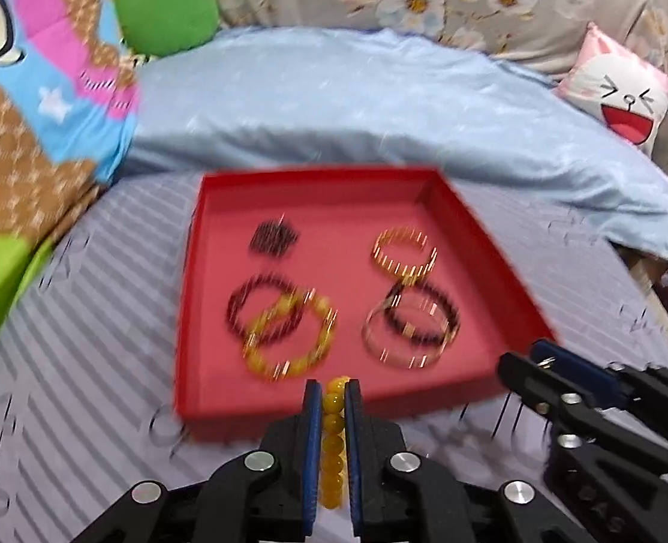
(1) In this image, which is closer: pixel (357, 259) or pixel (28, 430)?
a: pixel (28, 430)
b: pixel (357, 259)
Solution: a
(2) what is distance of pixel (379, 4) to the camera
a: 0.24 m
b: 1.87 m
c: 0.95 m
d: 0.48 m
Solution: c
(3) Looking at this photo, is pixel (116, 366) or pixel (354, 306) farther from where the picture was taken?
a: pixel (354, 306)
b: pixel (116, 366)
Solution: a
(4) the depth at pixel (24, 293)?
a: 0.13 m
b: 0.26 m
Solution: b
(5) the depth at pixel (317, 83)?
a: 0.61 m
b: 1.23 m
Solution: a
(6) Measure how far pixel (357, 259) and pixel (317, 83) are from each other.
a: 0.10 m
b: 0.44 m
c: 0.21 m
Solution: b
